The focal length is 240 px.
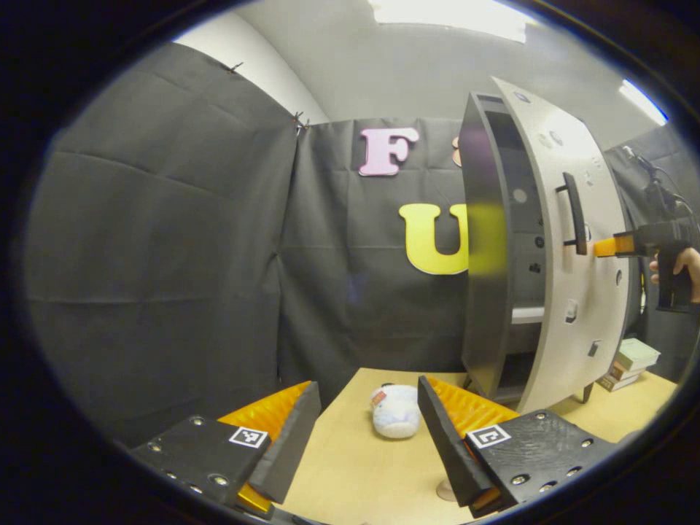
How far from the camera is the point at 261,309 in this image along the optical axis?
966 mm

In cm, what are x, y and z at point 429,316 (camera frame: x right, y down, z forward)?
(33.8, 26.0, 93.0)

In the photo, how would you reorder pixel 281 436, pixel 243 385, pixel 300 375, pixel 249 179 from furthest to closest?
pixel 300 375
pixel 249 179
pixel 243 385
pixel 281 436

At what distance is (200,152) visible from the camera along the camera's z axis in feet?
2.113

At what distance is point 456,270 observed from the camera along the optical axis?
0.903 m

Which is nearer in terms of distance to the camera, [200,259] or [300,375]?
[200,259]

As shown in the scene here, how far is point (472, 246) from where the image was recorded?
701mm

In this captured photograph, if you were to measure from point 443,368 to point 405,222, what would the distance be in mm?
778

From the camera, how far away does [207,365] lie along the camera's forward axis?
64.9 cm

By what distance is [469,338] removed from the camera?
66.2cm

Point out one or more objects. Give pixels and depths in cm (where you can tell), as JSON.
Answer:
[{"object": "wooden table", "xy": [355, 467]}, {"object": "white soft toy", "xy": [397, 421], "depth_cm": 42.0}, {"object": "grey cabinet", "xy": [486, 240], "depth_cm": 53.4}, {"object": "dark handle", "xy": [574, 214]}]

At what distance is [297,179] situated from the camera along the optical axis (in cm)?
118.3

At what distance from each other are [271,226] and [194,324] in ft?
2.067

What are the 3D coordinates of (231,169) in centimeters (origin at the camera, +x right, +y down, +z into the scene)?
(-50.1, -43.8, 81.5)

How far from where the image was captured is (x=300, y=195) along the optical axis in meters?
1.161

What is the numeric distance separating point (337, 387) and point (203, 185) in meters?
1.206

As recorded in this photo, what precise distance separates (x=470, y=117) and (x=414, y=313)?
2.908 ft
